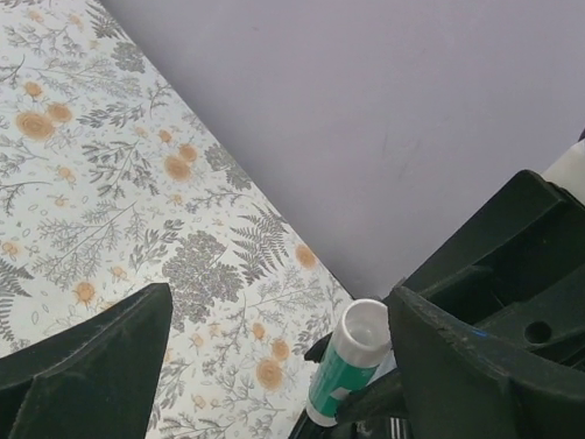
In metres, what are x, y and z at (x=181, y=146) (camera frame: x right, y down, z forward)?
(-0.161, -0.106, 0.664)

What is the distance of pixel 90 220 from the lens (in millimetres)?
506

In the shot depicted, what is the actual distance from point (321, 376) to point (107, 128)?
0.521 m

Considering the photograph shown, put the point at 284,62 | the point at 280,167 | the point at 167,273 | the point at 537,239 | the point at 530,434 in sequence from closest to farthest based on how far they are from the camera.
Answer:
1. the point at 530,434
2. the point at 537,239
3. the point at 167,273
4. the point at 284,62
5. the point at 280,167

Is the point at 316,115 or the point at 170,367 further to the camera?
the point at 316,115

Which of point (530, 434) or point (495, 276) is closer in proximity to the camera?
point (530, 434)

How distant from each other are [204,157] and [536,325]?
57.5 cm

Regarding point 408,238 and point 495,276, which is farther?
point 408,238

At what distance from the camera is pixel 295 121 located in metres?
0.696

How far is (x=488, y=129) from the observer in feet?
1.936

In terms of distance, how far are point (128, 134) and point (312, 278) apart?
0.339 meters

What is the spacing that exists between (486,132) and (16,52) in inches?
23.37

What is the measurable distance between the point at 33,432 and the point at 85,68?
64.9 centimetres

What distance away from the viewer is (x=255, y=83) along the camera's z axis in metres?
0.698

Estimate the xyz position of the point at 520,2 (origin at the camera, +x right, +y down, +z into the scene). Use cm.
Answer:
(25.5, -24.2, 52.3)

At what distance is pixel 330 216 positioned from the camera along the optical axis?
2.424 ft

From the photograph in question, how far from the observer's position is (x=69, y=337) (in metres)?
0.094

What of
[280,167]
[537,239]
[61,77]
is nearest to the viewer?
[537,239]

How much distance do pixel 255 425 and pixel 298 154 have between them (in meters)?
0.398

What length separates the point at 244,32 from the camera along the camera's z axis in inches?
26.48

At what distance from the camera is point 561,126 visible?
0.554 metres

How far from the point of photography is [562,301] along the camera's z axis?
17.2cm

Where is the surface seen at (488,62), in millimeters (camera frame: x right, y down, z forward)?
(235, -188, 559)
